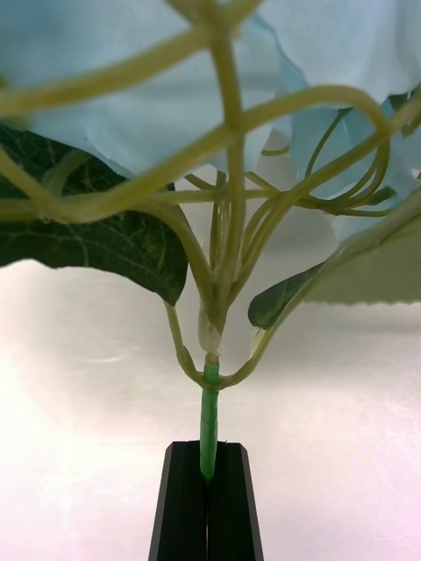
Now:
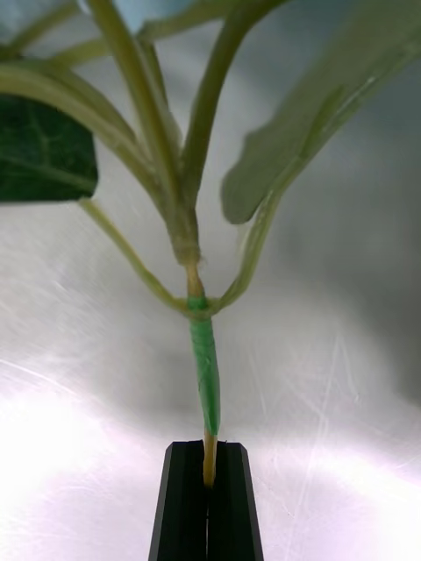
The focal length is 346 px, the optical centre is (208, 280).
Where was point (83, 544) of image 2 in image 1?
[248, 408]
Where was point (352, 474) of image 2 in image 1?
out of view
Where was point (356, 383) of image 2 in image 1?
out of view
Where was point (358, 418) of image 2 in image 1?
out of view
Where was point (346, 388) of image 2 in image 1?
out of view
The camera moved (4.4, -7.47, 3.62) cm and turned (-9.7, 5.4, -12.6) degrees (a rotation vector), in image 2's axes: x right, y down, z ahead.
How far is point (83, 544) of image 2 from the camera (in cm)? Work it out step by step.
Same point in image 1: (248, 408)
Lens distortion: too large to triangulate
Depth ≈ 14.0 cm
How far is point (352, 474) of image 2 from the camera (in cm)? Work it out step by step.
Same point in image 1: out of view, so can't triangulate
Depth ≈ 13.3 cm
